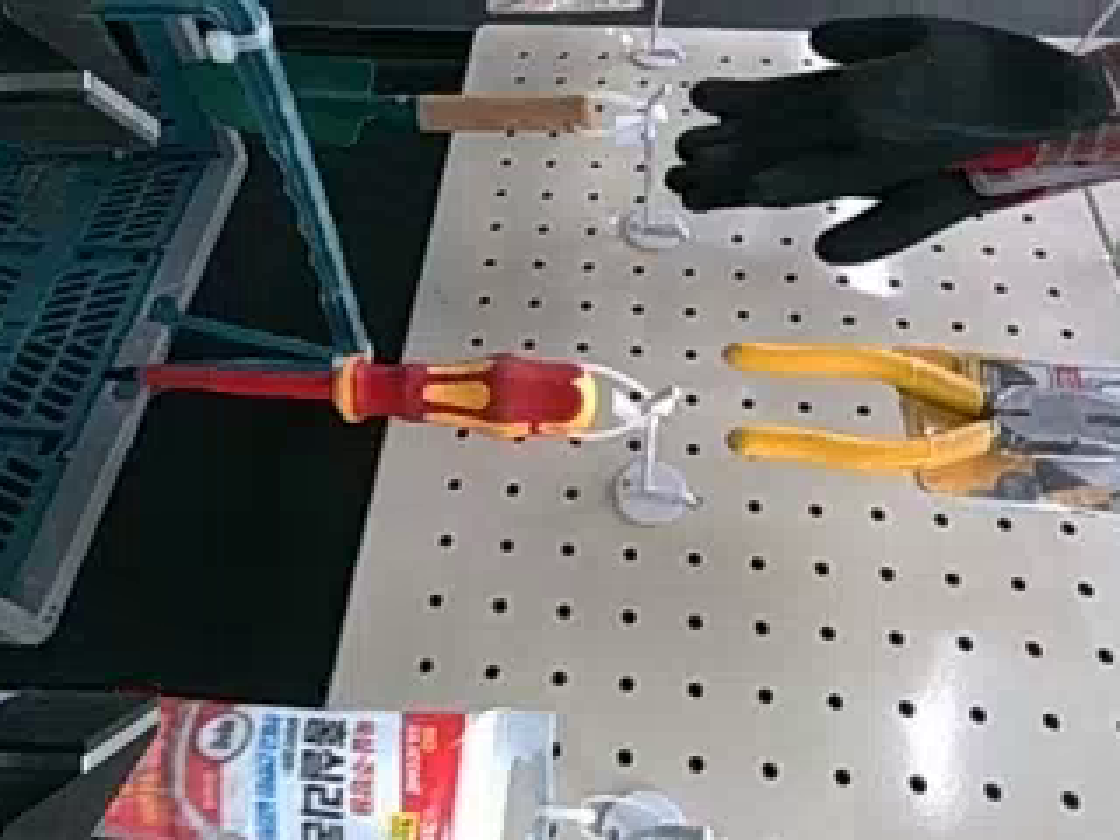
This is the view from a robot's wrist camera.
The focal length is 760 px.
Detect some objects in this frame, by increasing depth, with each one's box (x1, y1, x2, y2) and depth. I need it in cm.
- silicone sealant package: [98, 700, 556, 840], 21.6 cm
- red screwdriver: [136, 354, 598, 438], 28.4 cm
- black glove: [665, 18, 1116, 262], 35.3 cm
- white pegboard hook: [612, 385, 704, 525], 36.2 cm
- white pegboard hook: [623, 84, 693, 252], 45.4 cm
- white pegboard hook: [623, 0, 686, 70], 55.1 cm

